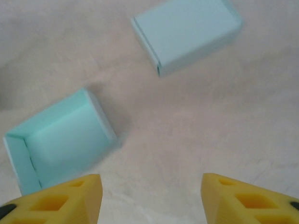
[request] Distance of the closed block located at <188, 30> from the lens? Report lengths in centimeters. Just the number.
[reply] 29.9
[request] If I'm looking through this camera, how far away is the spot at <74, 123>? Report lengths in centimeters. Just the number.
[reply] 32.3
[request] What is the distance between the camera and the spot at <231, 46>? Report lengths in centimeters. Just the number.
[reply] 33.2
